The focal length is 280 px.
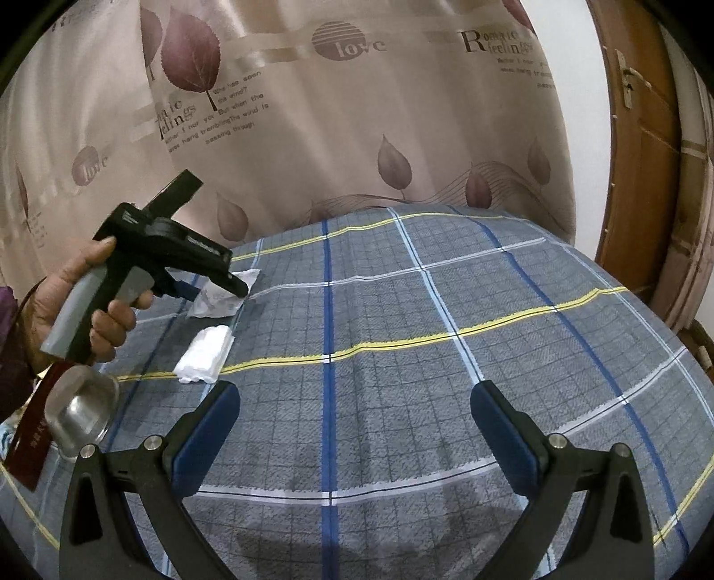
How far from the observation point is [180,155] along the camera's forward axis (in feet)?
0.981

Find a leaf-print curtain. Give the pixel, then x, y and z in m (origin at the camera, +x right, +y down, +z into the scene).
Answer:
[357,111], at (0.003, -0.281, 0.334)

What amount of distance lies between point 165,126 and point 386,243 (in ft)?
1.194

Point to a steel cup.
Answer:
(85, 411)

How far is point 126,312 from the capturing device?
0.167 m

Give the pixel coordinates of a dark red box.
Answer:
[34, 442]

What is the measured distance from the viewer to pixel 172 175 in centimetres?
33.4

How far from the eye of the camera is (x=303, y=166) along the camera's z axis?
358 mm

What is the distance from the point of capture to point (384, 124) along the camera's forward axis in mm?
352

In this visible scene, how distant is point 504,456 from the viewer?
7.0cm

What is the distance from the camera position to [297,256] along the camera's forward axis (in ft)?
1.169

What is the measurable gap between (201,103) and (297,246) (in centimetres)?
25.9

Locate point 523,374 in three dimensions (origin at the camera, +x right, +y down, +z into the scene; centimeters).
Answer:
(11.8, 5.0, 16.2)

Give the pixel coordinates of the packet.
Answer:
[223,294]

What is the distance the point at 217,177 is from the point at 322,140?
0.167 meters

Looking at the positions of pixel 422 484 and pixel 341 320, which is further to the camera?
pixel 341 320

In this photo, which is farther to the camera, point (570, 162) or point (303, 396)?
point (570, 162)

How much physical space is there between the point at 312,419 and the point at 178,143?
0.395 m

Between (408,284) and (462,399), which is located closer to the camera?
(462,399)

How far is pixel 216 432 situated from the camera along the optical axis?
8.0 centimetres

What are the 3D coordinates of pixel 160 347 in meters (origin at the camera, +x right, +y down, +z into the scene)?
(-0.222, 0.051, 0.252)

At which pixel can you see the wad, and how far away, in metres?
[205, 353], 0.214 metres
